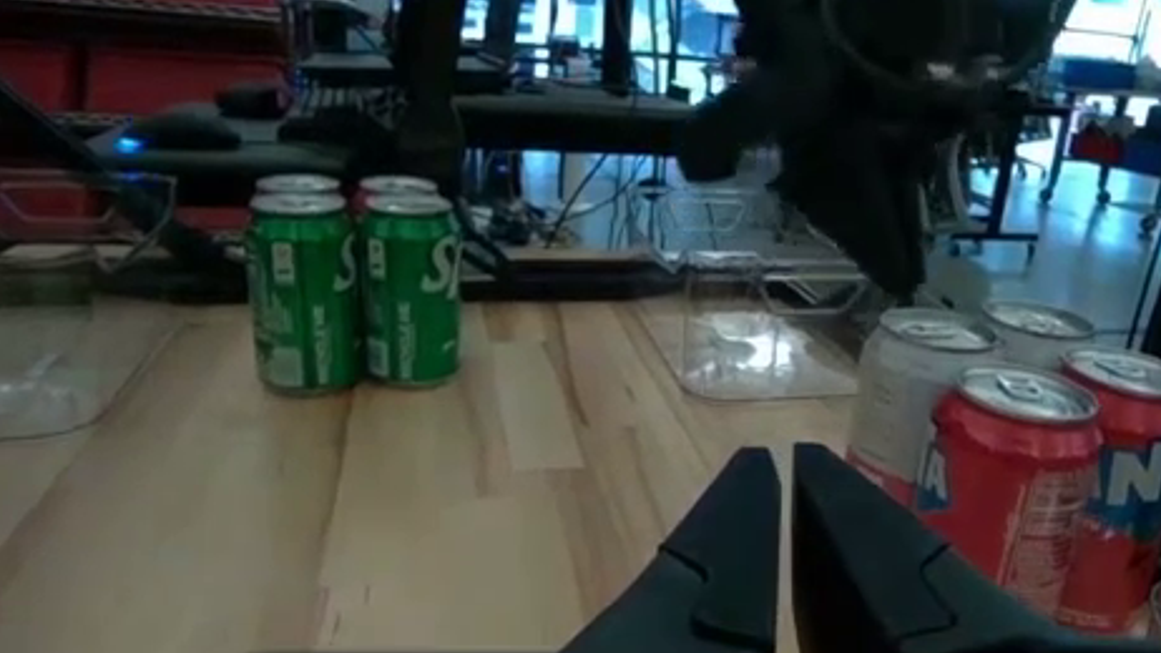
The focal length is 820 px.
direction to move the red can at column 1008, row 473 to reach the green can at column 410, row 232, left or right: left
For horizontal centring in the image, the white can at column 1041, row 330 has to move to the left.
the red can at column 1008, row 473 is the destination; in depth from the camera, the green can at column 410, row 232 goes closer
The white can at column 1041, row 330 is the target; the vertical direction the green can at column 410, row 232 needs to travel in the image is down.
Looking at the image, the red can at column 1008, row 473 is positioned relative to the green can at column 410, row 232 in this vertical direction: down.
